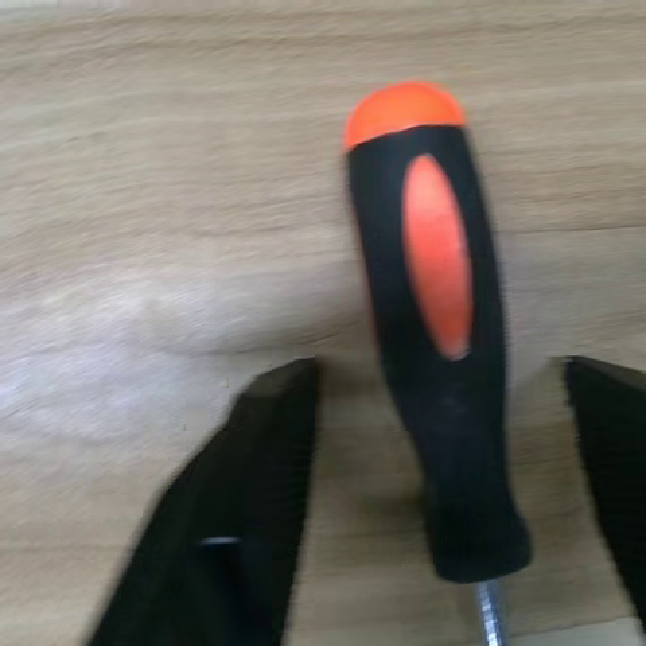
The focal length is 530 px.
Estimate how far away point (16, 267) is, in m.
0.103
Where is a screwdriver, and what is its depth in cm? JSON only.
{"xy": [417, 201], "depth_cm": 9.0}
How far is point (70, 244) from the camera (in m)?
0.103
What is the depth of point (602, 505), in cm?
9.0
